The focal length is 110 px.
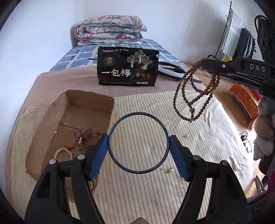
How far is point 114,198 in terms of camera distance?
6.34 inches

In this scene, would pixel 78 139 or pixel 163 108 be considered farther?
pixel 163 108

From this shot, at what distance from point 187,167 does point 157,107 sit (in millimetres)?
296

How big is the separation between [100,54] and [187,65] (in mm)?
1777

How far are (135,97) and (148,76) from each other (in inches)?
4.12

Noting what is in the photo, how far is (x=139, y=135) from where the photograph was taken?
27.5 centimetres

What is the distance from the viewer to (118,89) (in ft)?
1.300

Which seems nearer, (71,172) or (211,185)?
(71,172)

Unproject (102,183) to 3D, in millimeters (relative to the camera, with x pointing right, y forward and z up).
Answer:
(-77, 179, -163)

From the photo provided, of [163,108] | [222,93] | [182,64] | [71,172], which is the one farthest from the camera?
[222,93]

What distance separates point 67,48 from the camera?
0.718 m

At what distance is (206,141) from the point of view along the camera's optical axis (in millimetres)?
283

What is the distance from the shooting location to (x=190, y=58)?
1.738 meters

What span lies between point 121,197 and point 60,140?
20.5 centimetres

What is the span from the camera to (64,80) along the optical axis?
39.7cm

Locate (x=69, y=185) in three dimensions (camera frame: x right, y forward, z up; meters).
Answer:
(-0.150, 0.151, -0.168)

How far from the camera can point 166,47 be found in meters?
1.527
